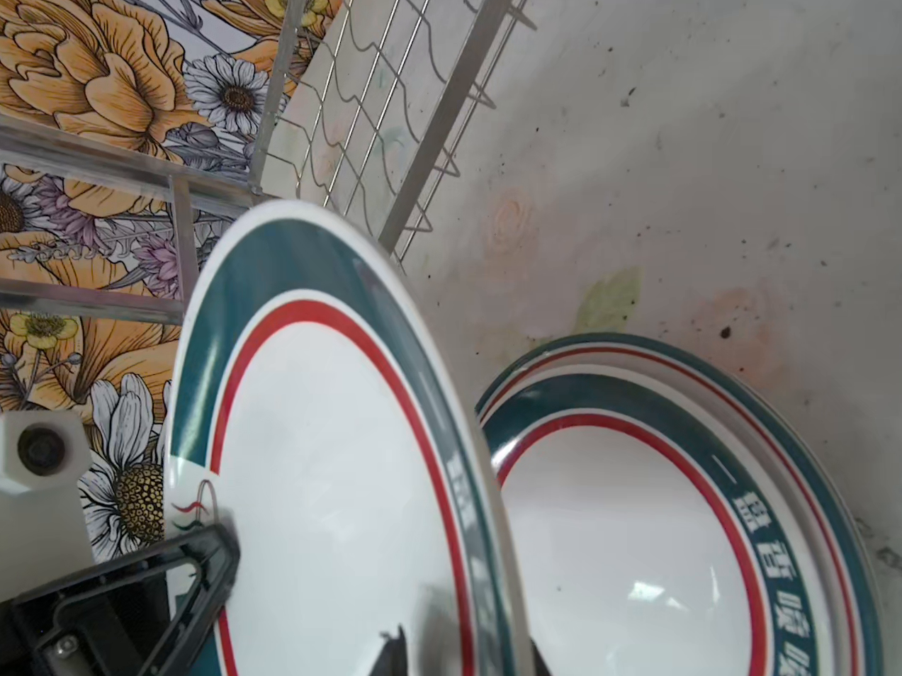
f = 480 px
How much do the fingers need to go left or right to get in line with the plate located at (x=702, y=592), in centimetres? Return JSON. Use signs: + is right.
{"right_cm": 9.5}

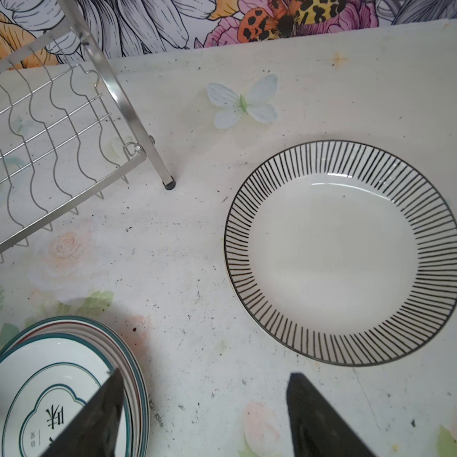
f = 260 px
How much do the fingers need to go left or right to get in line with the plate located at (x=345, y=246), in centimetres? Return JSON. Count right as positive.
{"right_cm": 14.8}

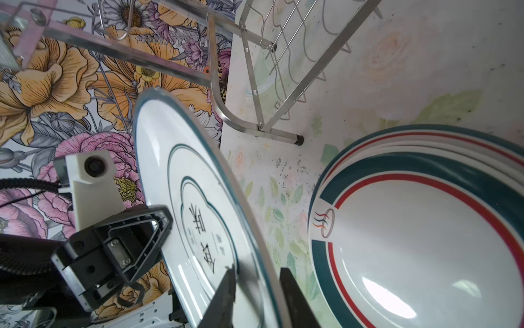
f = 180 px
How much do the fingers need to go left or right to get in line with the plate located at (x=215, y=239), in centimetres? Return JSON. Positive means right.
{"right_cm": -2.3}

